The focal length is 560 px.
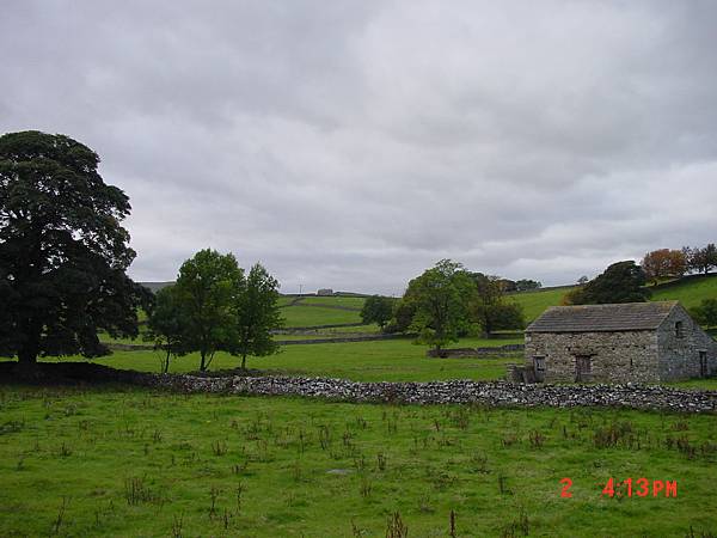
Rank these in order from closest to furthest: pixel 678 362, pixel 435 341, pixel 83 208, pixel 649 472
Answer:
pixel 649 472 < pixel 83 208 < pixel 678 362 < pixel 435 341

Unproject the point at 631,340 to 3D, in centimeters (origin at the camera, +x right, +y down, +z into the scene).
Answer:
(1711, 445, 3528)

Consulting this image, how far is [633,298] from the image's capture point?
74.5 m

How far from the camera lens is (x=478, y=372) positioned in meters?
41.6

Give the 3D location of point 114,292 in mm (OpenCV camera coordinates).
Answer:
(-14495, 1382, 33406)

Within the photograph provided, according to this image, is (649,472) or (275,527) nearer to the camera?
(275,527)

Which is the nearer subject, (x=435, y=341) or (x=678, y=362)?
(x=678, y=362)

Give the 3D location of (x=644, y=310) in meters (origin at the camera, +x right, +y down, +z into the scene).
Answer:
(18.61, 2.68, 36.62)

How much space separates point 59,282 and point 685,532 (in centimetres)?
2856

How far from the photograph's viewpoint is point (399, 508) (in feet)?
35.0

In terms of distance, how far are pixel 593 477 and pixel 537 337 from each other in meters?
26.6

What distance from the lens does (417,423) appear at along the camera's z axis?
19.3 metres

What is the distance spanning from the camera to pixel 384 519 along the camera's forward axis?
1010cm

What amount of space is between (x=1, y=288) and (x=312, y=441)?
20242mm

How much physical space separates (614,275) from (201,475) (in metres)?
75.7

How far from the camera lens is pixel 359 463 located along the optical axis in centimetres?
1387

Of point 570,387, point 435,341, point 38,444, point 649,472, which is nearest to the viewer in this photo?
point 649,472

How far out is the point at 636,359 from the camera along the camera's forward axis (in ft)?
115

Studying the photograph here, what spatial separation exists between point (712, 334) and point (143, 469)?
68161 mm

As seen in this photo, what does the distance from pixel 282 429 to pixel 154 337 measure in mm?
23903

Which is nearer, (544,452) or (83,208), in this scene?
(544,452)

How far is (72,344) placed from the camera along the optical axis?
30875mm

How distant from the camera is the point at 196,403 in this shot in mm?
24375
